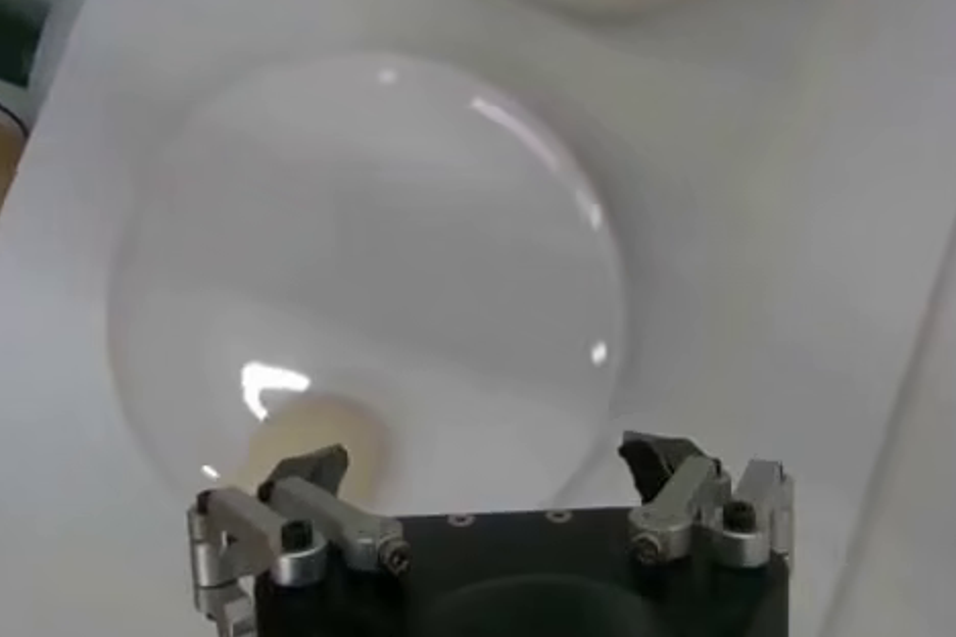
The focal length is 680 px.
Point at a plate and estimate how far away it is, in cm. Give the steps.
Location: (366, 288)
Edges: (117, 267), (621, 296)
Apparent span = √((621 - 117)² + (296 - 267)²) = 505 px
True span ≈ 31.4 cm
Distance from the camera = focal length · true span / apparent span = 680 · 31.4 / 505 = 42.3 cm
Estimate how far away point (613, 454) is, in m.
0.440
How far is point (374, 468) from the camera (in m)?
0.423
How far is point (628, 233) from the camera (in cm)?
44.4
